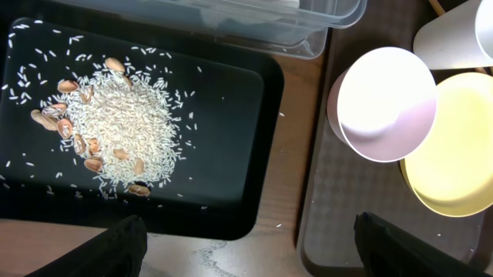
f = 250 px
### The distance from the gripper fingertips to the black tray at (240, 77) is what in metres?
0.206

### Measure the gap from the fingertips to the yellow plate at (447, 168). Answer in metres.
0.360

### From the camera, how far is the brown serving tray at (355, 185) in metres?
0.314

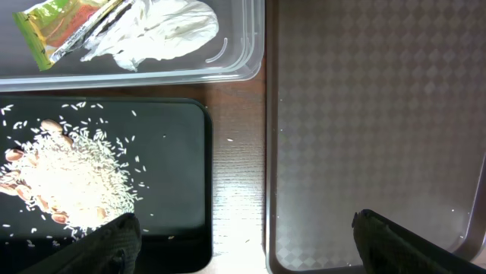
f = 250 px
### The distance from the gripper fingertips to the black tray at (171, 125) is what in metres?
0.188

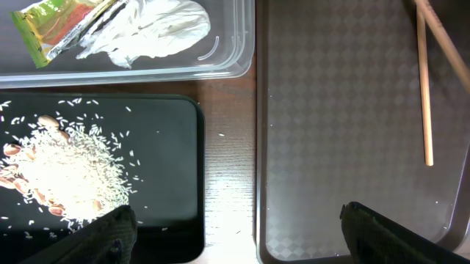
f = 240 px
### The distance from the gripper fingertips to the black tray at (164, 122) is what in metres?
0.188

